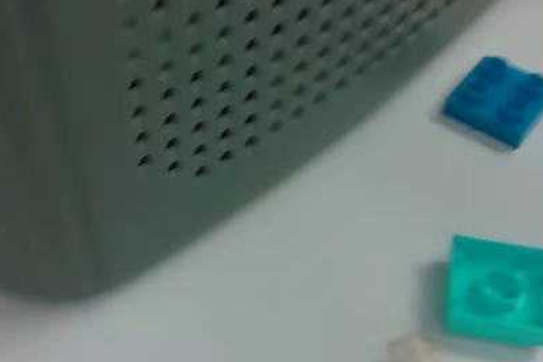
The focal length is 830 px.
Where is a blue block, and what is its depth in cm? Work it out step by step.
Pixel: (501, 100)
Opposite edges: (464, 80), (540, 118)
Size in pixels = sqrt((540 - 464)^2 + (118 - 80)^2) = 85 px
Actual size: about 3.1 cm
Depth = focal length * actual size / size in pixels = 830 * 3.1 / 85 = 30.3 cm
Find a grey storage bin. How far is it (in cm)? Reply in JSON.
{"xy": [68, 62], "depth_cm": 19.3}
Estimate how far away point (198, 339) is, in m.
0.271
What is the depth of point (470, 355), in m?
0.263
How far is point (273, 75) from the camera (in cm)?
25.5
